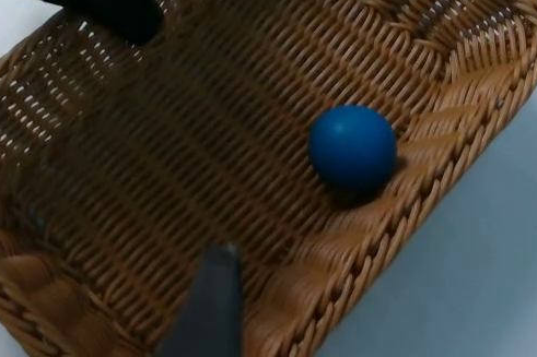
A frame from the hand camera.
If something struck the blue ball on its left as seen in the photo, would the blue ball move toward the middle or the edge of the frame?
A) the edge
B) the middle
A)
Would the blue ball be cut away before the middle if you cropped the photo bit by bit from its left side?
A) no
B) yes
A)
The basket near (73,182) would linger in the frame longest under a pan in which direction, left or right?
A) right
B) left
B)
